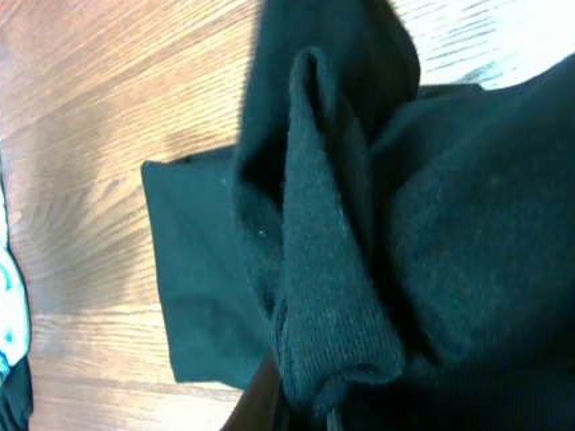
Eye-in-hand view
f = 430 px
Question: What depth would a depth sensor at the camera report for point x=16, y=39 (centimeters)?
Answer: In camera coordinates, point x=16, y=39 has a depth of 48.4 cm.

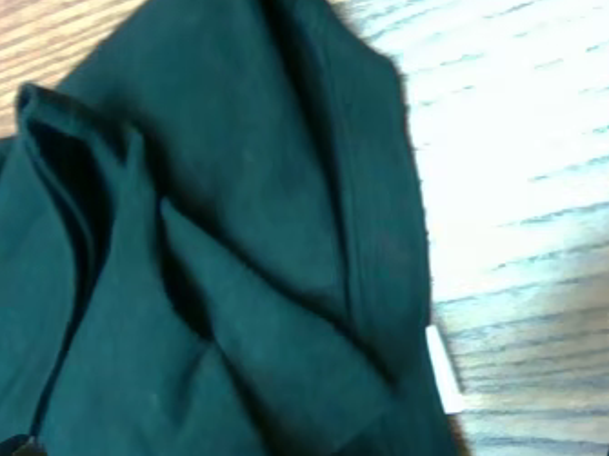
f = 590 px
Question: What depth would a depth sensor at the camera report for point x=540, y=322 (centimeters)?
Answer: In camera coordinates, point x=540, y=322 has a depth of 16.0 cm.

